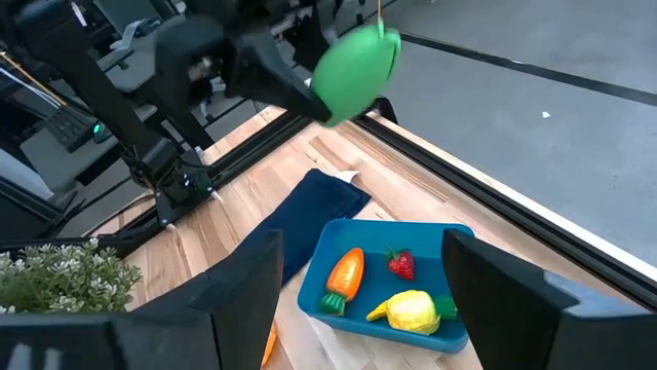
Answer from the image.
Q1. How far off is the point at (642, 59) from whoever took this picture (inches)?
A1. 64.8 in

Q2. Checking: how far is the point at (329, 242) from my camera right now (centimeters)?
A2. 44.0 cm

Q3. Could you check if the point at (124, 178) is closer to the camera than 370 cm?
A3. yes

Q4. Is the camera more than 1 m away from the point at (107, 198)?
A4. yes

